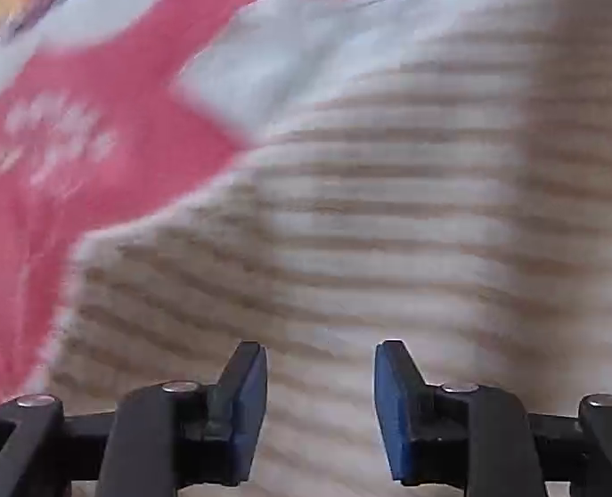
Question: The point at (583,40) — depth? Reply in plain English.
Answer: The z-distance from the camera to the point at (583,40) is 9.6 inches.

Question: Determine the distance from the point at (508,433) to the point at (583,40). Reply in plain English.
Answer: The straight-line distance between the point at (508,433) and the point at (583,40) is 8.4 inches.

Question: So which is further, the point at (182,427) or the point at (255,115)? Reply in plain English.
Answer: Between the point at (182,427) and the point at (255,115), the greater distance from the camera belongs to the point at (255,115).

Question: Compute the depth of the point at (508,433) in camera coordinates. Reply in plain English.
Answer: The estimated depth of the point at (508,433) from the camera is 3.2 inches.

Question: Where along the depth axis is the point at (474,66), counting from the camera? Reply in plain English.
Answer: The point at (474,66) lies at roughly 9.6 inches from the camera.

